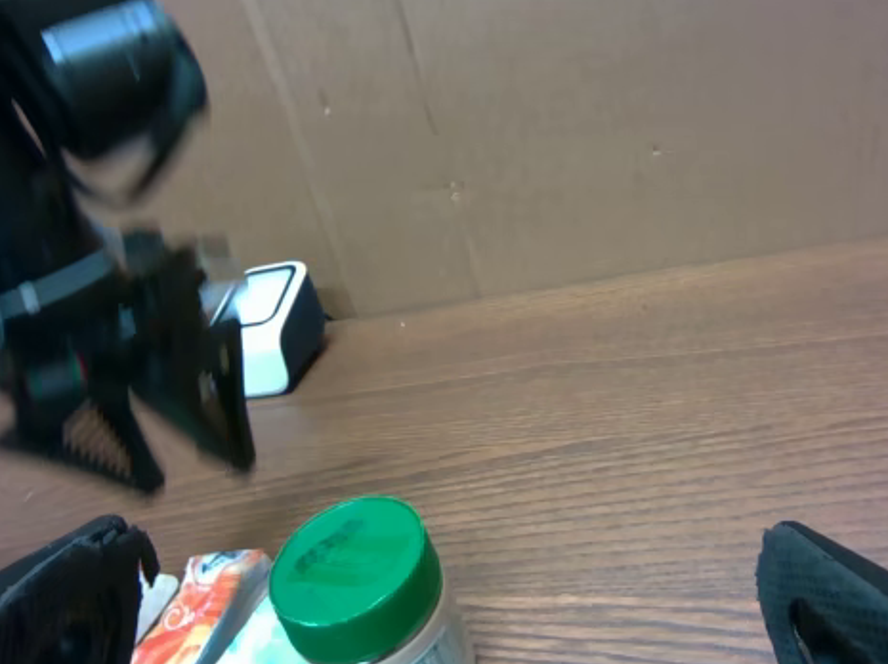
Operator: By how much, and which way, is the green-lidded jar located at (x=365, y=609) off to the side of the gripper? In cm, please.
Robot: 3.6 cm to the left
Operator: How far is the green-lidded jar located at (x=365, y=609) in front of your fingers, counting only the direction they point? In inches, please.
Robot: Roughly 3.4 in
